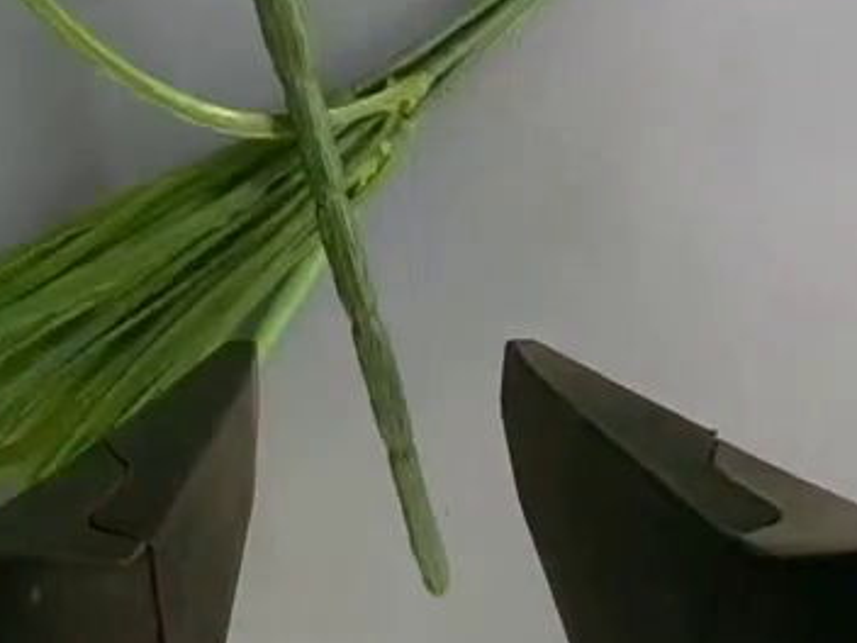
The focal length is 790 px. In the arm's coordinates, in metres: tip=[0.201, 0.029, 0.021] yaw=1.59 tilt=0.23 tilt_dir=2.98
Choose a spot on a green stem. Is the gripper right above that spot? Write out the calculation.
Green stem: pixel (334, 232)
Spot straight below the gripper: (373, 321)
Error right in the picture ≈ -0.008 m
Error up in the picture ≈ 0.017 m
Picture right, in the arm's axes = (cos(yaw), sin(yaw)) = (cos(1.59), sin(1.59)) = (-0.019, 1.000)
Picture up, in the arm's axes = (-sin(yaw), cos(yaw)) = (-1.000, -0.019)
Move = error right × picture right + error up × picture up = -0.008 × (-0.019, 1.000) + 0.017 × (-1.000, -0.019) = (-0.017, -0.008) m
Target = tip + move = (0.201, 0.029) + (-0.017, -0.008) = (0.184, 0.021) m
Length of the move = √((-0.017)² + (-0.008)²) = 0.019 m
Lined up (within 0.02 m)? 0.019 < 0.02, so yes
